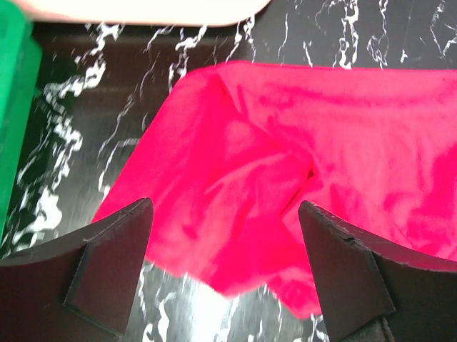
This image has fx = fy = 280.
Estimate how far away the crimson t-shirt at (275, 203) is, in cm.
32.1
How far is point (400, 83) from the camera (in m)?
0.35
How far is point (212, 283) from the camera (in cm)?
29.4
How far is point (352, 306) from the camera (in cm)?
8.9
